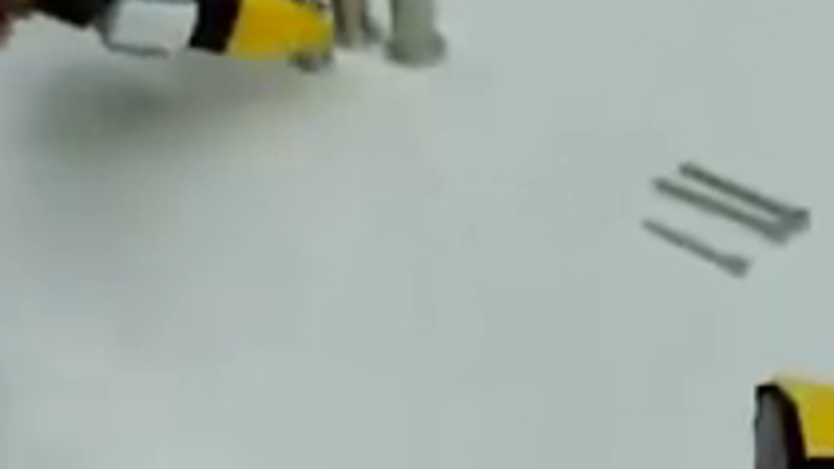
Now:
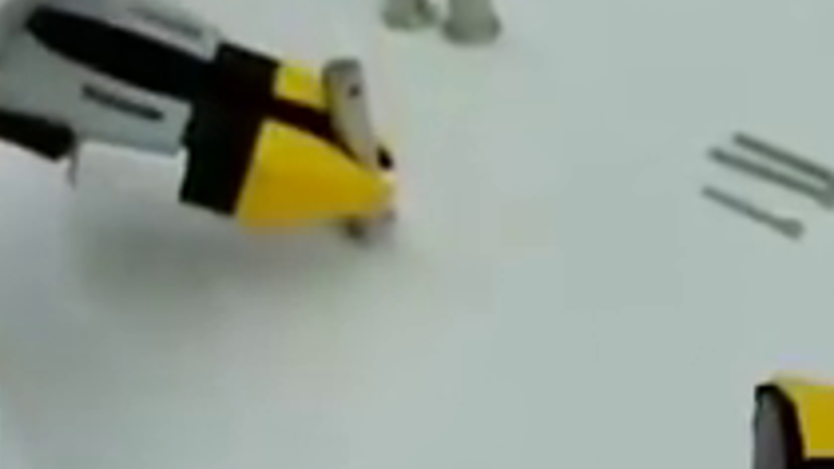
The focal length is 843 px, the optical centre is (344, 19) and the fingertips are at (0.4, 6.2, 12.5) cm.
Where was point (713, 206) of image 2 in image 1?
[656, 240]
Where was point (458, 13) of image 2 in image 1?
[401, 33]
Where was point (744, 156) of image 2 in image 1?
[690, 188]
